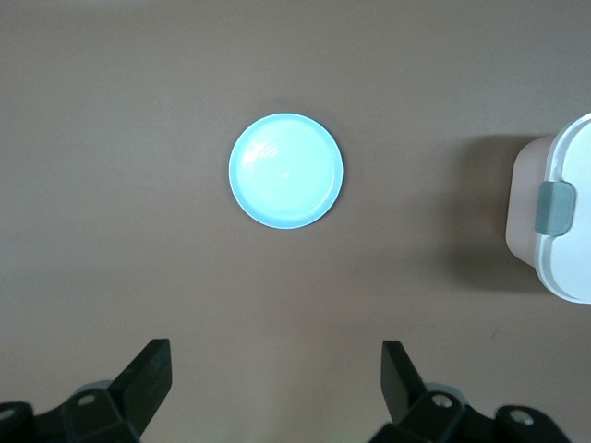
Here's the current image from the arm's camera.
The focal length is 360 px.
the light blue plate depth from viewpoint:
586 millimeters
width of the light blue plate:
185 millimeters
